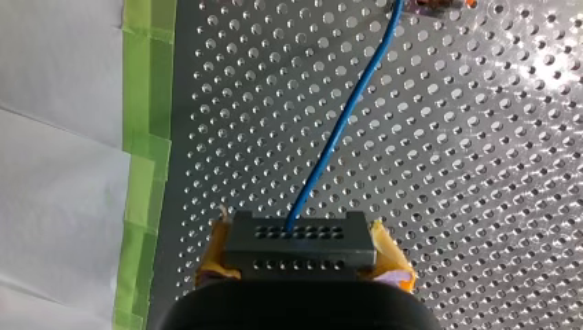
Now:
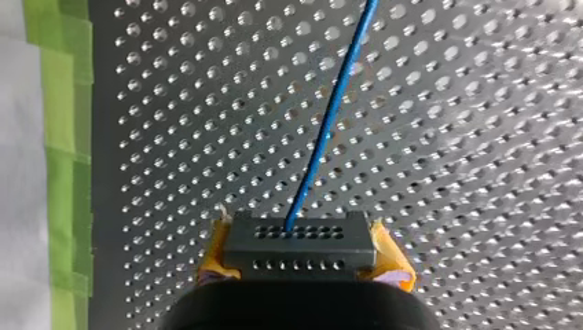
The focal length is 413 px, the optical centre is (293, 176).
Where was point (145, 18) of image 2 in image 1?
[209, 141]
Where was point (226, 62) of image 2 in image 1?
[264, 173]
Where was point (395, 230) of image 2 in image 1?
hidden
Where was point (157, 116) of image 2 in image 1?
[211, 205]
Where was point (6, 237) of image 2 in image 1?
[82, 283]
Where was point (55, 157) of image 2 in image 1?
[131, 229]
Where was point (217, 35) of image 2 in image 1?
[260, 155]
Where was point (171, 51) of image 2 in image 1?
[225, 163]
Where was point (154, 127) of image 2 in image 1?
[208, 213]
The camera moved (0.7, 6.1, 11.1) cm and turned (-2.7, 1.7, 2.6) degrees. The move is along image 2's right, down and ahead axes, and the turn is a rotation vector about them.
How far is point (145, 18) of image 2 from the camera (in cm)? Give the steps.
In image 1: (209, 141)
Lens distortion: small
Without the rotation = (209, 141) rotated by (2.7, -1.7, -2.6) degrees = (194, 125)
Disparity in y = 125 - 18 = 107 px
Pixels from centre = 125 - 176 = -51 px
Depth = (focal length * move down - pixels from centre * move ahead) / disparity = (413 * 6.1 - (-51) * 11.1) / 107 = (2519.3 - (-566.1)) / 107 = 3085.4 / 107 = 28.8 cm
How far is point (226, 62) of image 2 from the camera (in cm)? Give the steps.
In image 1: (264, 173)
Lens distortion: small
Without the rotation = (264, 173) rotated by (2.7, -1.7, -2.6) degrees = (251, 155)
Disparity in y = 155 - 62 = 93 px
Pixels from centre = 155 - 176 = -21 px
Depth = (focal length * move down - pixels from centre * move ahead) / disparity = (413 * 6.1 - (-21) * 11.1) / 93 = (2519.3 - (-233.1)) / 93 = 2752.4 / 93 = 29.6 cm
